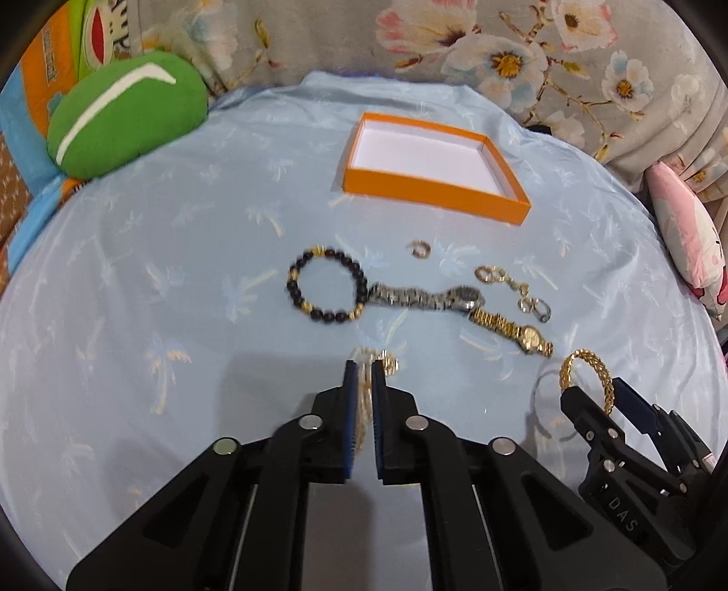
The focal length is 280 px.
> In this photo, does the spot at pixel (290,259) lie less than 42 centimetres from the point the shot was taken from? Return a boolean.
True
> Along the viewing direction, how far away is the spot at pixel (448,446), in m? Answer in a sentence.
In this image, the depth of the spot at pixel (448,446) is roughly 0.066 metres.
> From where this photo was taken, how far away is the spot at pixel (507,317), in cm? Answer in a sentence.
The spot at pixel (507,317) has a depth from the camera of 20.3 centimetres.
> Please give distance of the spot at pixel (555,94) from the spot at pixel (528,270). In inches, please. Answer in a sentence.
The spot at pixel (528,270) lies at a distance from the spot at pixel (555,94) of about 19.8 inches.
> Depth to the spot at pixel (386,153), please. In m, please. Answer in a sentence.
The estimated depth of the spot at pixel (386,153) from the camera is 0.348 metres.
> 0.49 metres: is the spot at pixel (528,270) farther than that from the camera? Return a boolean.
False
